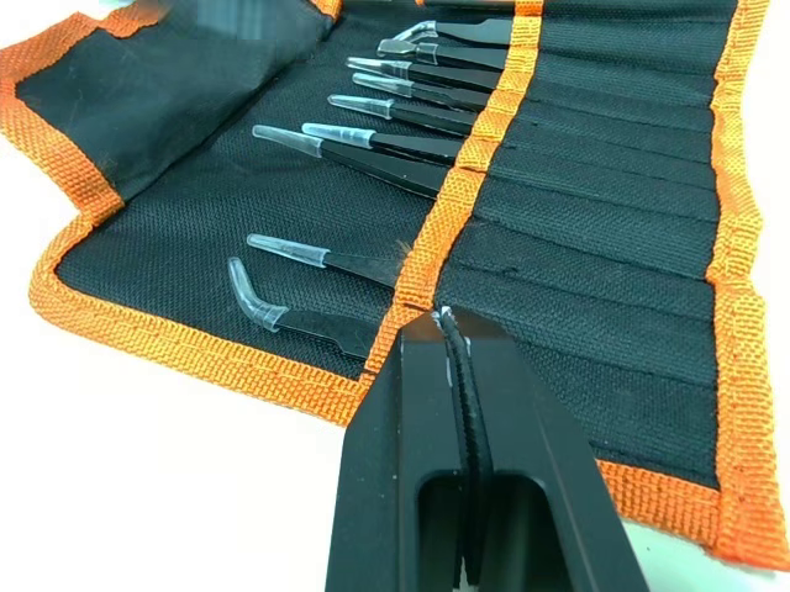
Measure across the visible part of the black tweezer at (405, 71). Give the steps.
Real span: about 5.4 cm
Opposite edges: (347, 65), (497, 82)
Span in pixels = sqrt((497 - 347)^2 + (82 - 65)^2) = 151 px
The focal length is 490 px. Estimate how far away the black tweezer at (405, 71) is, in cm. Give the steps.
Depth = focal length * real span / span in pixels = 490 * 5.4 / 151 = 17.5 cm
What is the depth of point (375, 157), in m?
0.144
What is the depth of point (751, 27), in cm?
15.9
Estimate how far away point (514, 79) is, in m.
0.166
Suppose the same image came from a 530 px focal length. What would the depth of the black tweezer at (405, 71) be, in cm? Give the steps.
Depth = focal length * real span / span in pixels = 530 * 5.4 / 151 = 19.0 cm
